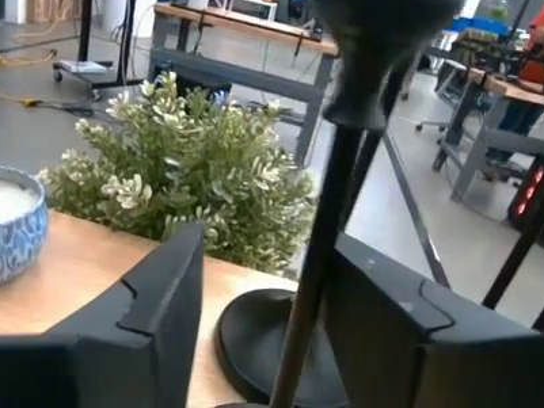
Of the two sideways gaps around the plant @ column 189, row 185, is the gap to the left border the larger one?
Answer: no
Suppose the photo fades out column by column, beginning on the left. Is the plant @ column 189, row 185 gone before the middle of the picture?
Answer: yes
